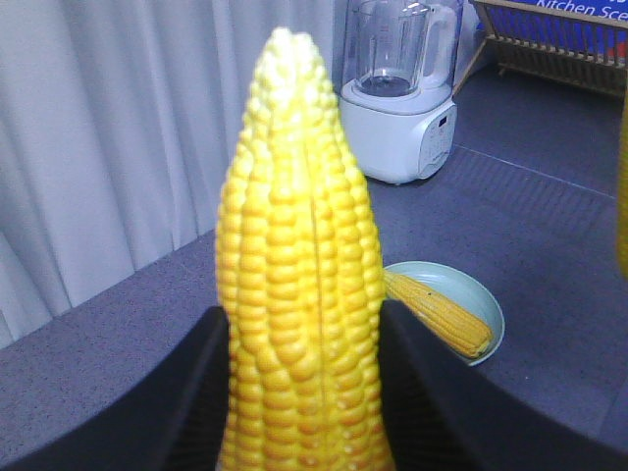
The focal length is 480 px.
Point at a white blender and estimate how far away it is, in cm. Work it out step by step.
Location: (397, 108)
Edges: (342, 88), (452, 93)
Apparent span = √((452 − 342)² + (93 − 88)²) = 110 px
Actual span ≈ 21.5 cm
Distance from the camera = focal length × actual span ÷ apparent span = 480 × 21.5 ÷ 110 = 93.8 cm
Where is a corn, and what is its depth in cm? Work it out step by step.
Location: (299, 272)
Edges: (217, 252), (379, 248)
Apparent span = √((379 − 217)² + (252 − 248)²) = 162 px
Actual span ≈ 3.9 cm
Distance from the camera = focal length × actual span ÷ apparent span = 480 × 3.9 ÷ 162 = 11.6 cm
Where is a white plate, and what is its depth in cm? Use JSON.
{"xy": [447, 280], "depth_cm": 72.6}
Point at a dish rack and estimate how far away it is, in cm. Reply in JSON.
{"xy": [572, 48], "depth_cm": 118.5}
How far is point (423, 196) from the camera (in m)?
0.910
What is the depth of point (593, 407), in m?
0.559
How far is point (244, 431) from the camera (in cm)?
9.9
